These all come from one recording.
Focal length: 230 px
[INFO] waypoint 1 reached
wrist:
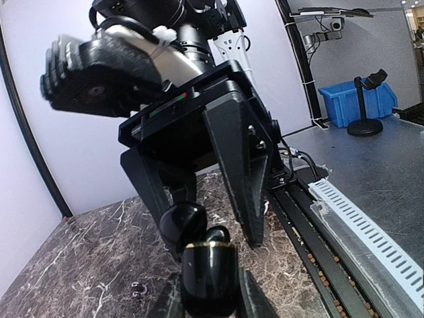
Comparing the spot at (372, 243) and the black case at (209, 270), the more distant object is the spot at (372, 243).
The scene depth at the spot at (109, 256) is 43.3 centimeters.
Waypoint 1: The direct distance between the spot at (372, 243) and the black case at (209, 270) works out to 29.1 centimeters.
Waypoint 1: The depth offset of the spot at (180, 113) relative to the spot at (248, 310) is 7.2 centimeters.
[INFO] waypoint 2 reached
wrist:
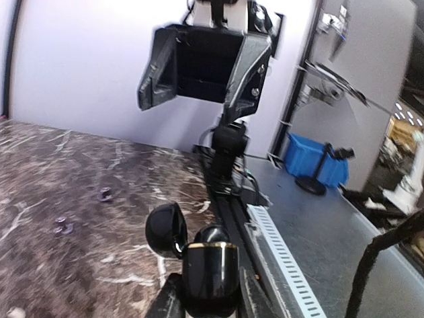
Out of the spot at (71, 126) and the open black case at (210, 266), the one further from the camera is the spot at (71, 126).
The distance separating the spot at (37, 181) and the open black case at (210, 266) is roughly 43.1 centimeters.
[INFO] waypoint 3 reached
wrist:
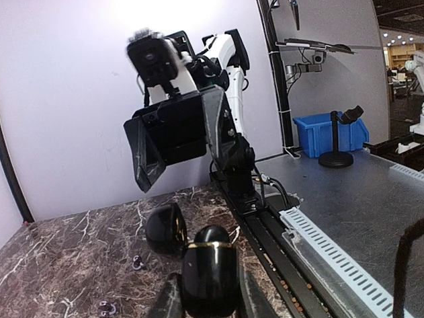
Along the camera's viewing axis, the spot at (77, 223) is 57.2 centimeters out.
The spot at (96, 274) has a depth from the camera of 36.1 centimeters.
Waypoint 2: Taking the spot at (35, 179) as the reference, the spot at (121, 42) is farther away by 25.7 centimeters.
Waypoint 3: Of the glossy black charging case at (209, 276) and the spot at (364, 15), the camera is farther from the spot at (364, 15).
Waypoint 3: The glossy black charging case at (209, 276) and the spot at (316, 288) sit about 27.4 centimeters from each other.
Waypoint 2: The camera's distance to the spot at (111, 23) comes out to 57.9 centimeters.
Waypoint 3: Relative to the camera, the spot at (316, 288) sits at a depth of 25.8 centimeters.
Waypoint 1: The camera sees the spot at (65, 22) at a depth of 58.6 centimeters.
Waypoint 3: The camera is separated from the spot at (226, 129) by 21.4 centimeters.
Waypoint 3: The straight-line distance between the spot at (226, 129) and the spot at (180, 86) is 6.6 centimeters.
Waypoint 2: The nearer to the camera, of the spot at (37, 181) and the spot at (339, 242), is the spot at (37, 181).
